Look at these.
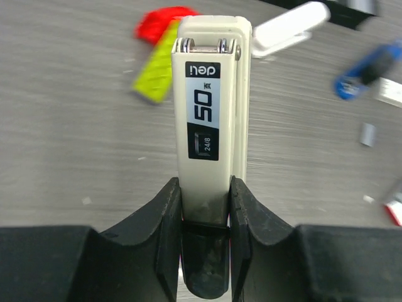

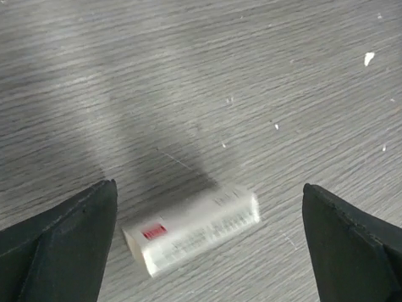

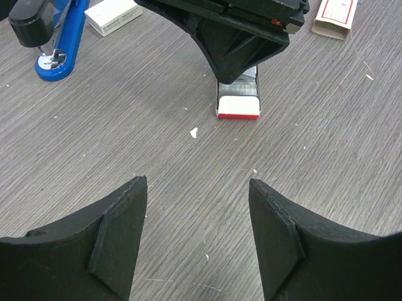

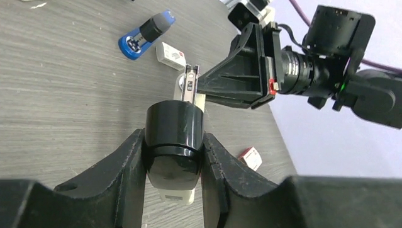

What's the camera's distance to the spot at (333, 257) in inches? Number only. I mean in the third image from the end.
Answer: 4.3
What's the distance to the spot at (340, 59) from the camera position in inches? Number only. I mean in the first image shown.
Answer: 16.3
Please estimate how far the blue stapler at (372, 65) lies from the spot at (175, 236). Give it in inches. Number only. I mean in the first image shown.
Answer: 14.6
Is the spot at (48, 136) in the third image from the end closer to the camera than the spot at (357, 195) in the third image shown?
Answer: yes
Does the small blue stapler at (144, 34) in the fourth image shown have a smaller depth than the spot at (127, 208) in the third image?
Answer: no
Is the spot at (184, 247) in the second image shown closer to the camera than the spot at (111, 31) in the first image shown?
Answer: yes
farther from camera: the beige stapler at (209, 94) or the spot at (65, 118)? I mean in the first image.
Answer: spot at (65, 118)
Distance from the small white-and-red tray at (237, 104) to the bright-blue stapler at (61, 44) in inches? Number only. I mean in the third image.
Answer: 7.8
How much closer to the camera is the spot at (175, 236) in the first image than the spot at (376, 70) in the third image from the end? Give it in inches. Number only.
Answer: 5.0
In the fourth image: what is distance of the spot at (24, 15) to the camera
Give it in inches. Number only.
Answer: 10.4
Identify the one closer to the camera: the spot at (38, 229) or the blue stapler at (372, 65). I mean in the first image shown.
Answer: spot at (38, 229)
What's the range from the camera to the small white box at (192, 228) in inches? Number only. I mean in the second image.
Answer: 6.4
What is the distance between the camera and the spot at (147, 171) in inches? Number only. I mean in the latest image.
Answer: 5.0
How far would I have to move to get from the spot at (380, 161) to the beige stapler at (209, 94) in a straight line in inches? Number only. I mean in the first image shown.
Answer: 15.6
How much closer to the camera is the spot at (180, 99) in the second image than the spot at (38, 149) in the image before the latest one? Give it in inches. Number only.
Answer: 2.5
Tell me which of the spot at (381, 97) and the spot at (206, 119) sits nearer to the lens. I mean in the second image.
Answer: spot at (206, 119)
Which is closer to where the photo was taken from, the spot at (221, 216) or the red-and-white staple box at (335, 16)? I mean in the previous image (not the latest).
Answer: spot at (221, 216)
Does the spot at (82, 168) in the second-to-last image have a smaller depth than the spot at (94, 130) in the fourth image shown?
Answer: yes
